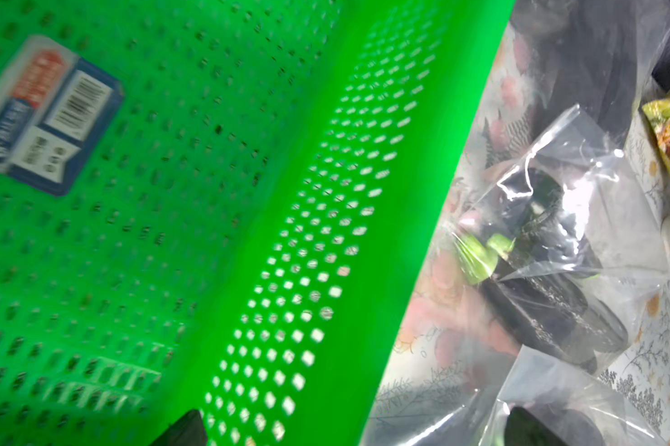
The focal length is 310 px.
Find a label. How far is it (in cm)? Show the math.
Location: (52, 102)
Edges: (7, 175), (78, 56)
Size in pixels = sqrt((78 - 7)^2 + (175 - 56)^2) = 139 px
Physical size ≈ 5.4 cm
Distance from the camera = focal length * physical size / size in pixels = 310 * 5.4 / 139 = 12.0 cm
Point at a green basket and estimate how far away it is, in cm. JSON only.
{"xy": [209, 283], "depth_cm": 15.6}
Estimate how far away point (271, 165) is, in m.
0.170
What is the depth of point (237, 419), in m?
0.116
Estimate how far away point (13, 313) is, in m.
0.123
